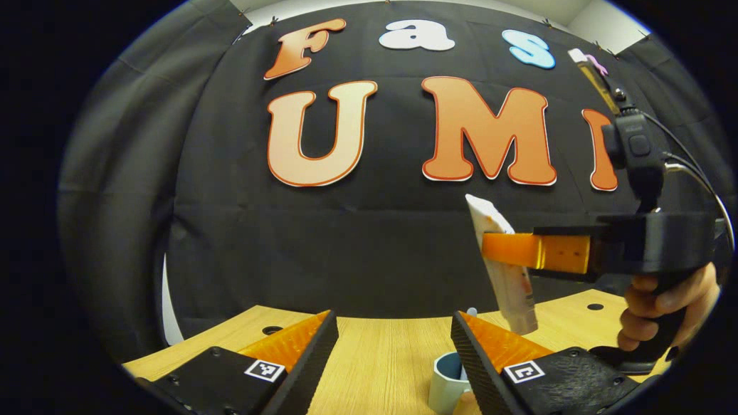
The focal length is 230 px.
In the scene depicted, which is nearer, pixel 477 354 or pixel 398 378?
pixel 477 354

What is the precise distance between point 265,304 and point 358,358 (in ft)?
1.29

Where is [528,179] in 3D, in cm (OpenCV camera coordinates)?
(41.1, -9.0, 48.4)

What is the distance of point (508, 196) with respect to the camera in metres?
0.50

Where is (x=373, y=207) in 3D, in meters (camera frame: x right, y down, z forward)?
(0.010, 0.000, 0.545)

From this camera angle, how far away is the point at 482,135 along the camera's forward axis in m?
0.49

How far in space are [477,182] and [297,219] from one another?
1.528ft

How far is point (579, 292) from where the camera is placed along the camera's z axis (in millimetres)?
470

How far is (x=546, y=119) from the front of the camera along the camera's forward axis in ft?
1.53

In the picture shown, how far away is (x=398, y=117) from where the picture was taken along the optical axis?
1.733 ft

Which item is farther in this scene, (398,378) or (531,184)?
(531,184)

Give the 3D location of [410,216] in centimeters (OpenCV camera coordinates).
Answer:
(9.8, 2.5, 53.5)

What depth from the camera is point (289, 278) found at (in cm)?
58.8

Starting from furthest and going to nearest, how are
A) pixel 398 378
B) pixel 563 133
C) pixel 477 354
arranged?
pixel 563 133, pixel 398 378, pixel 477 354

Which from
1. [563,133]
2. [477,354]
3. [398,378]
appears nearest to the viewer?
[477,354]

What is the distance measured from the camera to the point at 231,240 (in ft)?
1.99

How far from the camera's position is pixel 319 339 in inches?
4.15

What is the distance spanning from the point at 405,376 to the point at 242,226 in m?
0.60

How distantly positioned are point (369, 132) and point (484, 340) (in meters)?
0.54

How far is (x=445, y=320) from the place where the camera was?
51.0cm

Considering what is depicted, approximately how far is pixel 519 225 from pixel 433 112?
1.310 ft

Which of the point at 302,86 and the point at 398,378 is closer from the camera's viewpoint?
the point at 398,378

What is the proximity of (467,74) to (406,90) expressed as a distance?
0.19 meters
